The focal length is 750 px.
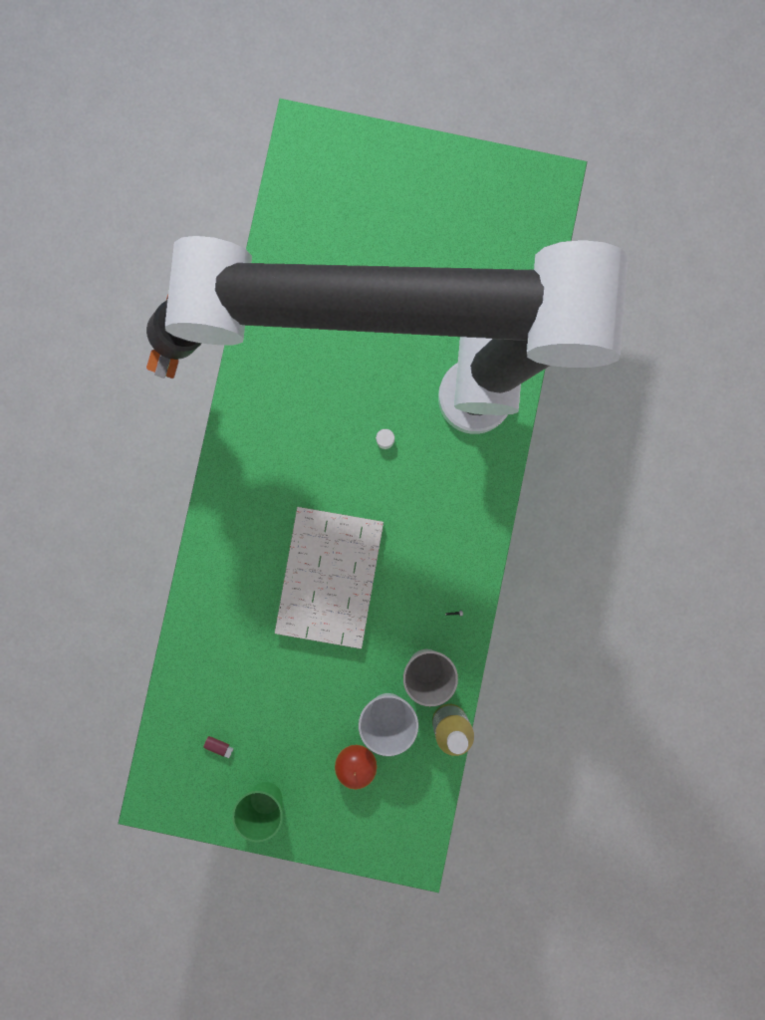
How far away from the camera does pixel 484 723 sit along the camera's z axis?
1.892 meters

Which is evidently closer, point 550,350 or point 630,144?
point 550,350

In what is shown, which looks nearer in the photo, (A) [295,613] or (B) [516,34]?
(A) [295,613]

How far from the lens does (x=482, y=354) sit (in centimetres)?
99.4

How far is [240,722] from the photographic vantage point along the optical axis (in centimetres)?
124.4

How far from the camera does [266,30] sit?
6.474ft

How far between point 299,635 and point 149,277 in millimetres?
1177

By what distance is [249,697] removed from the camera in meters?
1.245

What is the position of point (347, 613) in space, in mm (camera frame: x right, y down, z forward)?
(-58, 168, 1224)

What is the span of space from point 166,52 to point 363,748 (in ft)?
6.029

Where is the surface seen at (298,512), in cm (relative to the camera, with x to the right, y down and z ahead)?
(-13.8, 0.4, 123.2)

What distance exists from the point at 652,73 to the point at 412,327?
1.643 meters

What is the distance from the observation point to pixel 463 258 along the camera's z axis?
4.196 ft

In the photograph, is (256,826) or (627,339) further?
(627,339)

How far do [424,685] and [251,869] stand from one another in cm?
97.5

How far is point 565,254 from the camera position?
2.400 ft

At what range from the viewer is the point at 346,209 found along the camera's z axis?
4.208 ft
